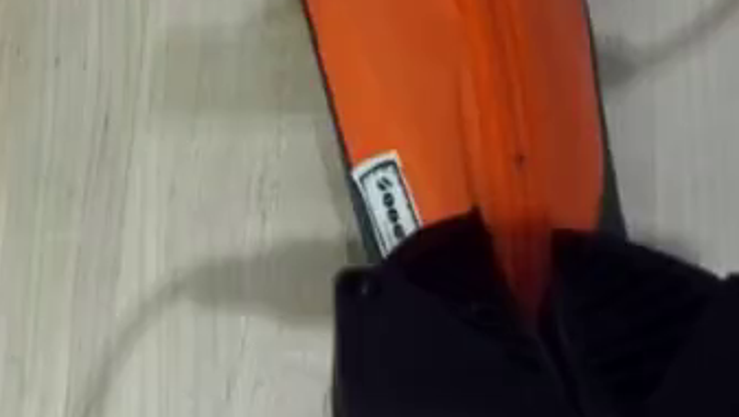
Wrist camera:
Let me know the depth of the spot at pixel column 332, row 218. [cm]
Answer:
27.9 centimetres
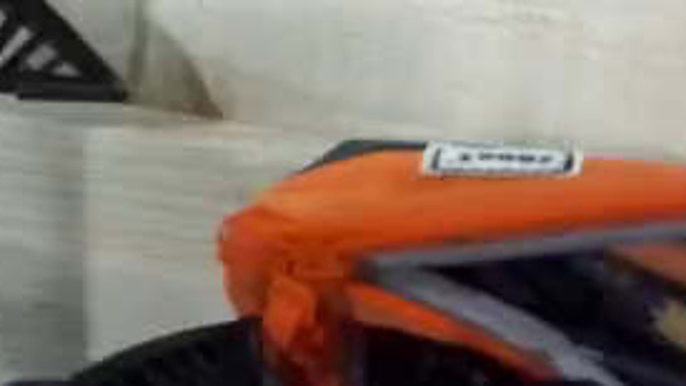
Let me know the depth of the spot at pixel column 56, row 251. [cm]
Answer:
29.1 centimetres
